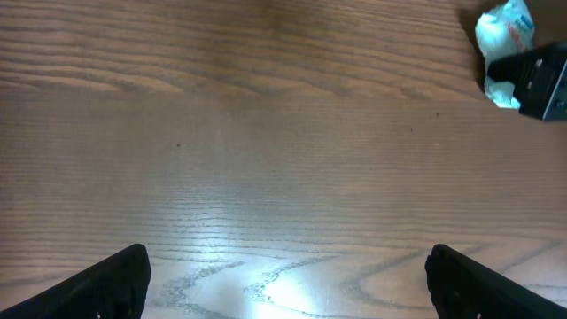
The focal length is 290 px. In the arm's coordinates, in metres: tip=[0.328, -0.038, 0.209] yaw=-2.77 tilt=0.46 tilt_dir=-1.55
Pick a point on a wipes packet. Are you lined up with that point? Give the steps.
Wipes packet: at (505, 29)
Going straight down, the gripper lands at: (250, 185)
Offset right in the picture: about 0.269 m
Offset up in the picture: about 0.172 m
Picture right, in the arm's axes = (cos(yaw), sin(yaw)) = (cos(-2.77), sin(-2.77)) = (-0.932, -0.363)
Picture up, in the arm's axes = (-sin(yaw), cos(yaw)) = (0.363, -0.932)
Move = offset right * picture right + offset up * picture up = 0.269 * (-0.932, -0.363) + 0.172 * (0.363, -0.932) = (-0.188, -0.258) m
New position = tip + move = (0.328, -0.038) + (-0.188, -0.258) = (0.140, -0.296) m
Length of the move = sqrt((-0.188)^2 + (-0.258)^2) = 0.319 m
Lined up (within 0.02 m)? 0.319 >= 0.02, so no
